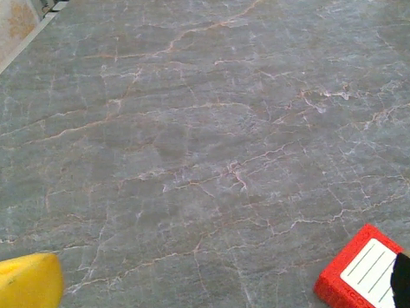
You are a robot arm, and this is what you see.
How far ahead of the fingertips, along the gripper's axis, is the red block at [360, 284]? It's 1.4 in.
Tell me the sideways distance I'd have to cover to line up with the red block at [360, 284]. 2.3 in to the right to line up with the red block at [360, 284].
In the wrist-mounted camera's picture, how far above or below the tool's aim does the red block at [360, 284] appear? Nudge it 1.7 in down.
